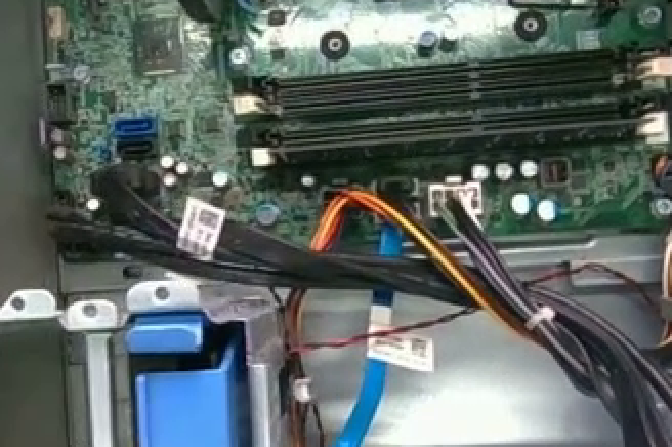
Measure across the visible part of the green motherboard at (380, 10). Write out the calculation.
Actual size ~ 24.4 cm
Endpoints: (46, 10), (668, 10)
Size in pixels = 668 - 46 = 622 px
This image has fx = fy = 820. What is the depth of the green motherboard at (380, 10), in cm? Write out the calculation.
Depth = focal length * actual size / size in pixels = 820 * 24.4 / 622 = 32.2 cm
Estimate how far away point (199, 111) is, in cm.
33.3
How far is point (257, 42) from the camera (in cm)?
33.0
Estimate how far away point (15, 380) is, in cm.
29.7
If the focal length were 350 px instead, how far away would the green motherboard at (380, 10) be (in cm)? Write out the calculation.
Depth = focal length * actual size / size in pixels = 350 * 24.4 / 622 = 13.7 cm
